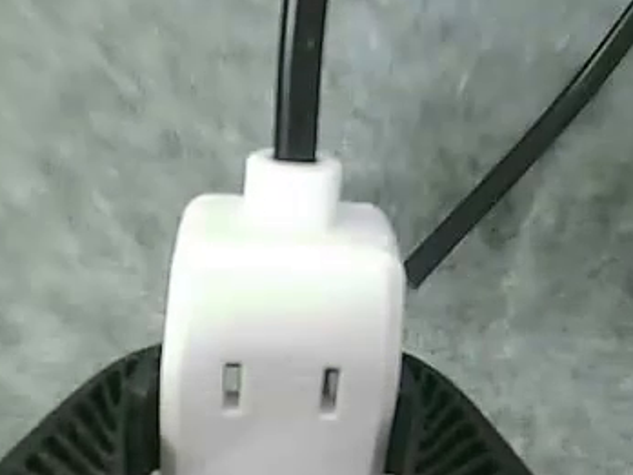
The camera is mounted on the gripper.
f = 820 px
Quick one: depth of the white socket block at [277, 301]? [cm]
11.0 centimetres
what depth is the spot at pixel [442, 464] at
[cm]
10.4 centimetres
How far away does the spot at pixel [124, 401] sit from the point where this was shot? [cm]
11.3 centimetres
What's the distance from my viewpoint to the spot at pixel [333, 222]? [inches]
4.6 inches
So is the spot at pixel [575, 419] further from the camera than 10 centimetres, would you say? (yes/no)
yes
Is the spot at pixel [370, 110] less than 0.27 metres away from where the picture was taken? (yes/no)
yes
